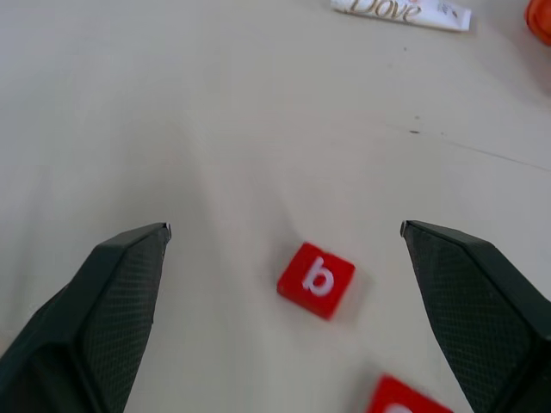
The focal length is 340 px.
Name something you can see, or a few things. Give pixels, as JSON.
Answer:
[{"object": "Dove packet", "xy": [401, 11]}]

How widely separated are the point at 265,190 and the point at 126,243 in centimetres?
13.8

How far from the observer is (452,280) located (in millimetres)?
76

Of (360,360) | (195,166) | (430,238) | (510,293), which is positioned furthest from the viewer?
(195,166)

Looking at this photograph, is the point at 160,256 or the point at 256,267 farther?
the point at 256,267

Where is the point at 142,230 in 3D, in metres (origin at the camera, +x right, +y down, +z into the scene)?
(-0.035, 0.007, 0.094)

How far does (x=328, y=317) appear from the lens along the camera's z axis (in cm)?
15.5

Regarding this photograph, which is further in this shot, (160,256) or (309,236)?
(309,236)

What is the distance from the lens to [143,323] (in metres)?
0.080

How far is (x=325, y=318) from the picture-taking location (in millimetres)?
158

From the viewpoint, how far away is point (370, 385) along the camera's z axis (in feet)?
0.447

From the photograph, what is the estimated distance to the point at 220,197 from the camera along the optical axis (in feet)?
0.681

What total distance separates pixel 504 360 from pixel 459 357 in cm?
1.4

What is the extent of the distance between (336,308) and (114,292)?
114mm

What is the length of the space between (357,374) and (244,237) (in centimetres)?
8.8

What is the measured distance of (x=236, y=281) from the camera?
17.2cm

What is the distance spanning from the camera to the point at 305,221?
0.195 metres

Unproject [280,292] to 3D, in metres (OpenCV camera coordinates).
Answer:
(0.005, 0.042, 0.165)
